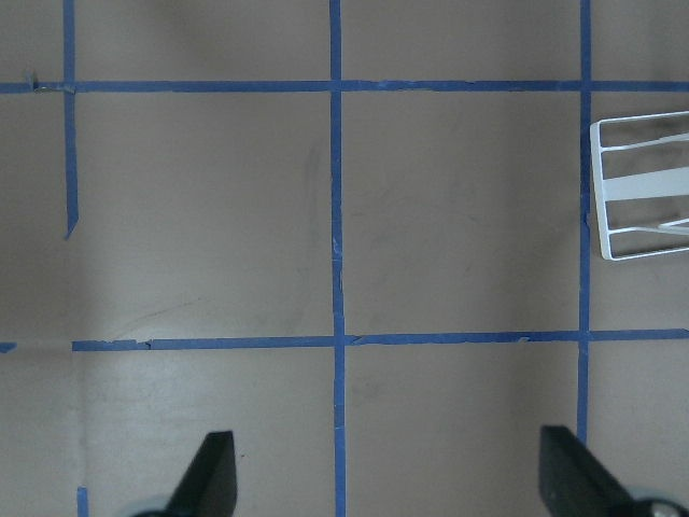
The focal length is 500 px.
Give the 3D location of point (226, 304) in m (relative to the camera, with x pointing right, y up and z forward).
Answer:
(-0.118, -0.047, 0.473)

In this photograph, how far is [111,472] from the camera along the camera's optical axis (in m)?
0.477

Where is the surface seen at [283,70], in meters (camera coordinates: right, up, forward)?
(-0.062, 0.172, 0.464)

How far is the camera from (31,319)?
466 millimetres

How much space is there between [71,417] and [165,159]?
0.856ft

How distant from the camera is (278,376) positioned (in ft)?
1.571

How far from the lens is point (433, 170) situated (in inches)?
18.69

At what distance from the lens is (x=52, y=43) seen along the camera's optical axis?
0.455 metres

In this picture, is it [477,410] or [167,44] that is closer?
[167,44]

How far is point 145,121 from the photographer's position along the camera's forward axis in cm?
46.2

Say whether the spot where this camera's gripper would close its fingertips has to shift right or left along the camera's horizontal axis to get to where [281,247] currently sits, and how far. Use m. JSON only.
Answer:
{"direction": "left", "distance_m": 0.076}

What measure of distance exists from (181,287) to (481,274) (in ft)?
0.943

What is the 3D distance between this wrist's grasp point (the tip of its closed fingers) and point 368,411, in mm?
338

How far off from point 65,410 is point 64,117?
276mm

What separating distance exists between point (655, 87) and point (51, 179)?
0.581 m

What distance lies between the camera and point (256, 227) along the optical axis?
18.54 inches

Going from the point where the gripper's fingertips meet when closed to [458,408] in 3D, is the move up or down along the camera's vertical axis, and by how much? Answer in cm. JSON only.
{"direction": "down", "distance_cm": 9.1}

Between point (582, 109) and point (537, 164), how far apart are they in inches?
2.69

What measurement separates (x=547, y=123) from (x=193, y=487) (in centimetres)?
46.3

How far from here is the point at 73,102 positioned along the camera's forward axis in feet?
1.503

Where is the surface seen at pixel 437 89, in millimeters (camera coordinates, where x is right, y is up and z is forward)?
(82, 156, 471)

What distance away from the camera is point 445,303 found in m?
0.482

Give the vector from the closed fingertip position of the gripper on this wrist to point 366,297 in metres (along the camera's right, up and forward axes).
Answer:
(0.005, 0.019, 0.319)
